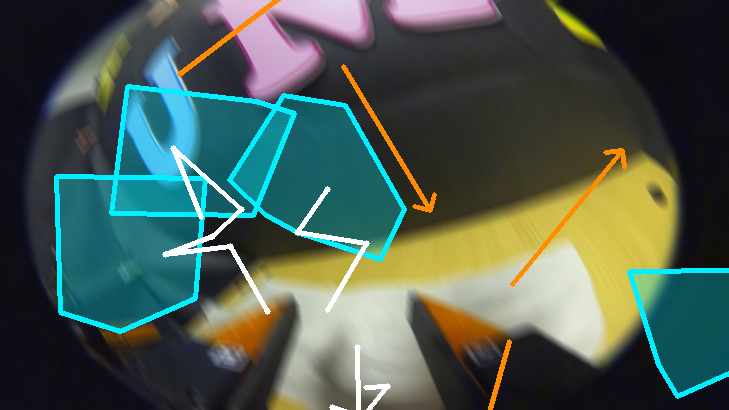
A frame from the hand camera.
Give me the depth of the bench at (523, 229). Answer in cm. 26.2 cm
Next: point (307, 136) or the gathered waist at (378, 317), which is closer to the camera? The gathered waist at (378, 317)
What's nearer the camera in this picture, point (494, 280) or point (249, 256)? Point (494, 280)
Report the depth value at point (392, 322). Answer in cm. 21.6 cm
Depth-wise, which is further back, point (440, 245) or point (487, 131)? Point (440, 245)
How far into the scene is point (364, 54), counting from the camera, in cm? 19.9 cm
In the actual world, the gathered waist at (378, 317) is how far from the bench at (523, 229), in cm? 24.6 cm
